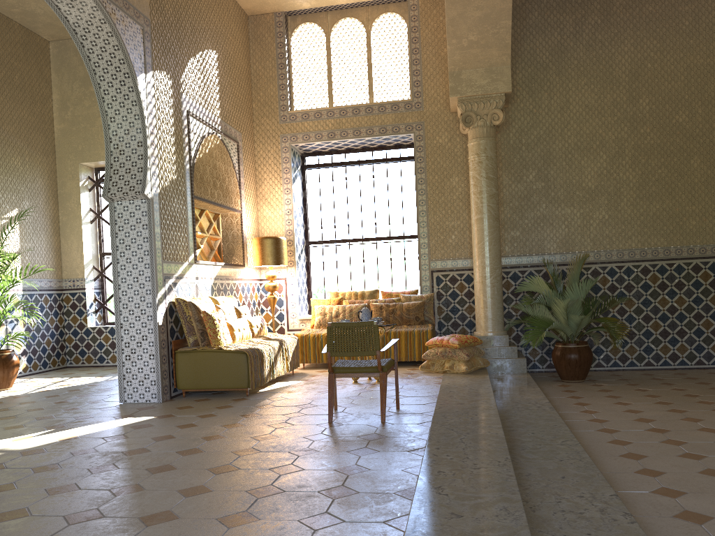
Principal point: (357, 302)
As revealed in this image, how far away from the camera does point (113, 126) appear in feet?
30.7

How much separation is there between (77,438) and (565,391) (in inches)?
310

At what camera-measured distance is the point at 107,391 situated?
10.8 meters

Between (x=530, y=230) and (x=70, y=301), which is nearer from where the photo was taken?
(x=530, y=230)

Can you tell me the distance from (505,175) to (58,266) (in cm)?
1077

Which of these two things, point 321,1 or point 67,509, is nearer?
point 67,509

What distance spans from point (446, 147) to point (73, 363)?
33.8 feet

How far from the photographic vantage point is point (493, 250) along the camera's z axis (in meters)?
12.5

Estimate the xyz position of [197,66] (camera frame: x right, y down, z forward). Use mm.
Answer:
(-2917, -4314, 11303)

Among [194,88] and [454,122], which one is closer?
[194,88]

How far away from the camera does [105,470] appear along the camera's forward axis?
5807 mm

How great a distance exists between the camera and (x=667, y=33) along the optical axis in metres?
12.7

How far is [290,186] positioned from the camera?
1411 cm

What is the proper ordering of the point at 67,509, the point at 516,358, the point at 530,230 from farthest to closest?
the point at 530,230 → the point at 516,358 → the point at 67,509

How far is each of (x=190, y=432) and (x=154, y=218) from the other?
3.76 metres

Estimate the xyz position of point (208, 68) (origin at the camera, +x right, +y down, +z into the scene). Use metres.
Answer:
(-2.84, -4.45, 11.76)

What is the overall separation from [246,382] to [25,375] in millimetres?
7069

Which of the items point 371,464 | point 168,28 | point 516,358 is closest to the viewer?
point 371,464

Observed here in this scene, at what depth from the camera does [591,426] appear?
27.0 ft

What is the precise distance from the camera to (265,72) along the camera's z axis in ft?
46.4

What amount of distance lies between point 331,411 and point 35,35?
12.7 metres

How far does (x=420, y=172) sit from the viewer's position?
1360 cm

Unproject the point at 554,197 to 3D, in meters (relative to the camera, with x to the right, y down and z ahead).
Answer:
(4.19, -2.22, 13.13)
